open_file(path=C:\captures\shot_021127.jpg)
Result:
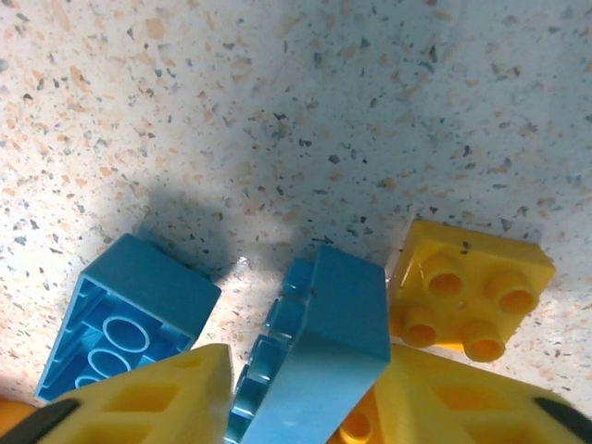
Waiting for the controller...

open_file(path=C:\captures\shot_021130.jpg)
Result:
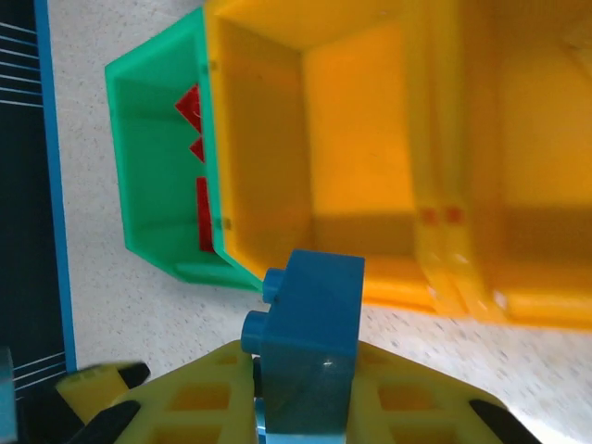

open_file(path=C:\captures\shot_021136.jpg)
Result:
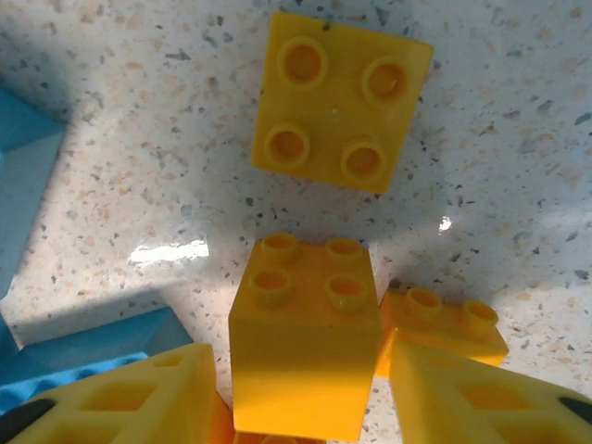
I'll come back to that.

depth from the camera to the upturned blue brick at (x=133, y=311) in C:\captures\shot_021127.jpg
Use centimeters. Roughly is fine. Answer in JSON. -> {"estimate_cm": 9}
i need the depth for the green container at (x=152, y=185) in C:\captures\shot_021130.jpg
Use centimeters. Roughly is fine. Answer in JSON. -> {"estimate_cm": 29}
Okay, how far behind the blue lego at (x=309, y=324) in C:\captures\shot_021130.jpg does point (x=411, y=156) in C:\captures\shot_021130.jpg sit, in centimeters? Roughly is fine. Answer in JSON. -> {"estimate_cm": 6}
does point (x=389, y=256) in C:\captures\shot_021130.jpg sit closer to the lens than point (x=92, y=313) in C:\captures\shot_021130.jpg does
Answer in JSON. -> {"estimate": true}
